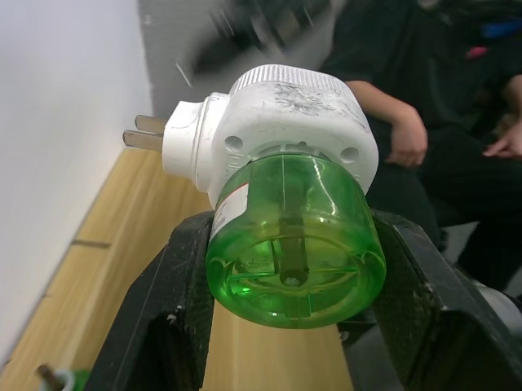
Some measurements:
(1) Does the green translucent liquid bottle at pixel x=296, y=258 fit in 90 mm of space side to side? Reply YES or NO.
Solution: YES
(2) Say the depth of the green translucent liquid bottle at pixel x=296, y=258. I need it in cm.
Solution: 7.0
